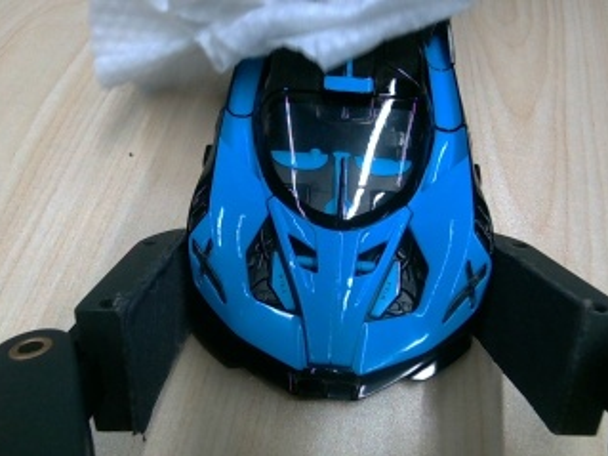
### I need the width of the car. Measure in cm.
approx. 6.0 centimeters

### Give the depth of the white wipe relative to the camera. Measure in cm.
approx. 10.9 centimeters

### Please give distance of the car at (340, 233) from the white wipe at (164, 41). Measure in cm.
approx. 7.2 centimeters

